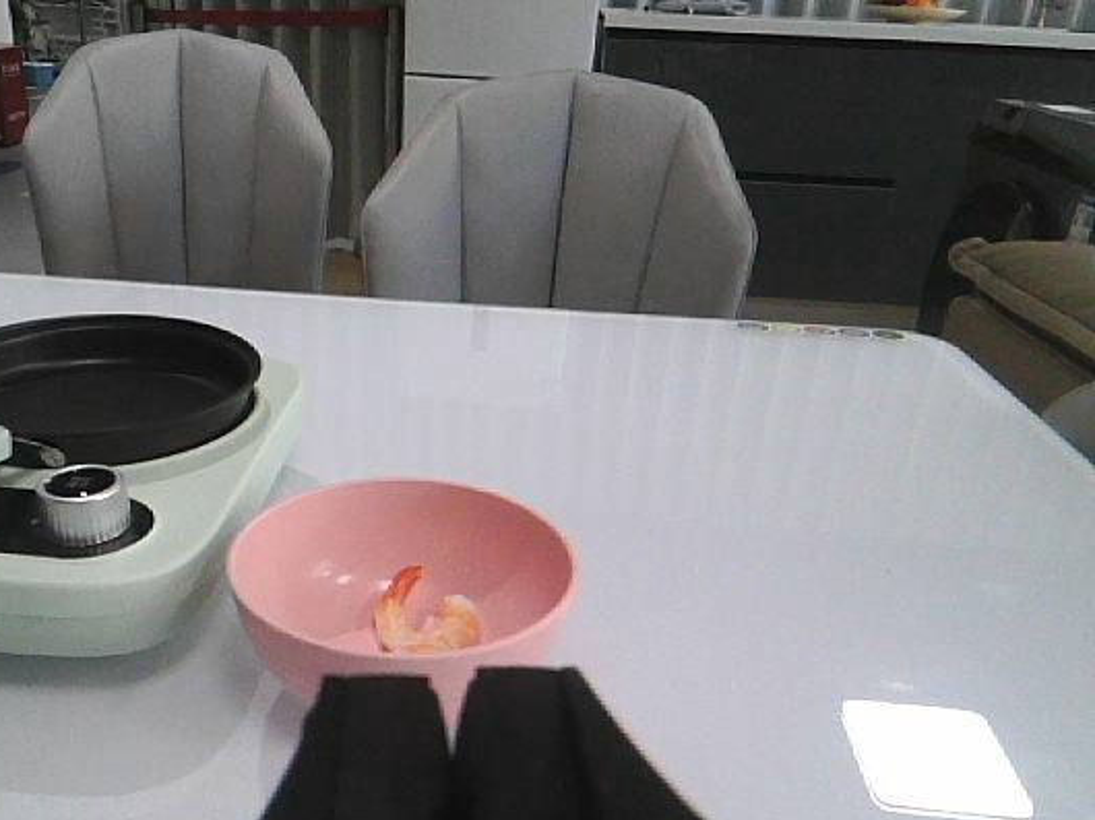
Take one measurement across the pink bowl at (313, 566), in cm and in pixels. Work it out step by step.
Real size ≈ 12.2 cm
Edge pixels: (228, 566), (563, 619)
Size in the image = sqrt((563 - 228)^2 + (619 - 566)^2) = 339 px
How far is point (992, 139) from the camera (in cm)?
195.1
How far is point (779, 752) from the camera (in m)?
0.383
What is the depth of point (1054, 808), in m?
0.363
